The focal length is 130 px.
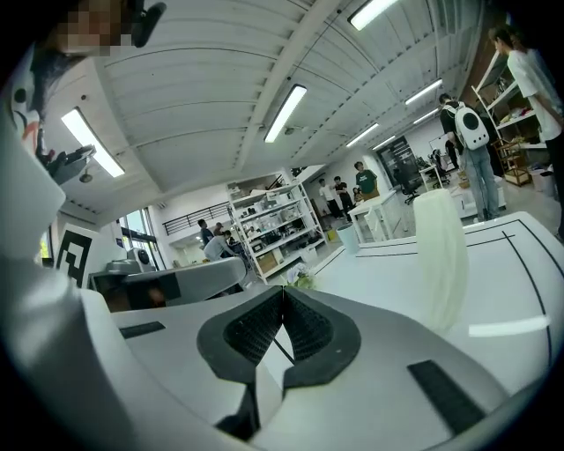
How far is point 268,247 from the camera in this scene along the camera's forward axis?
2.955 metres

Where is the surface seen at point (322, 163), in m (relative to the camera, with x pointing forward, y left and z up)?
(4.790, -1.514, 2.196)

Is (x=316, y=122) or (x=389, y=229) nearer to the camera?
(x=389, y=229)

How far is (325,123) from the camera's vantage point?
9.366ft

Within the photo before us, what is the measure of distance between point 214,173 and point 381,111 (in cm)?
512.1

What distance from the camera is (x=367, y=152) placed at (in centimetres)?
465.7

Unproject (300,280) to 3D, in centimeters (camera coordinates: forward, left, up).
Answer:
(39.5, -5.4, -19.0)

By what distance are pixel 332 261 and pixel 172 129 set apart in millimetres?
2495

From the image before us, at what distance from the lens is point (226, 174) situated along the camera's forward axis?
10.687 feet

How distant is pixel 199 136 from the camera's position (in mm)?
1780

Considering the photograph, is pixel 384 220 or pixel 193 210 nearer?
pixel 384 220

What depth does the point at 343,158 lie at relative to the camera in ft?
16.174

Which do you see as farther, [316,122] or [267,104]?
[316,122]

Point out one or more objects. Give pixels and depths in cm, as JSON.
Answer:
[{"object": "flower", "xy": [301, 281], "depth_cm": 39.5}]

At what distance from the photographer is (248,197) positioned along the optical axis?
2849mm

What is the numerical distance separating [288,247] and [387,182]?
4949 millimetres

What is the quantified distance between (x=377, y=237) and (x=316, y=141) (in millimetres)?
3743

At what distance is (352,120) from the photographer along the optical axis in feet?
9.828
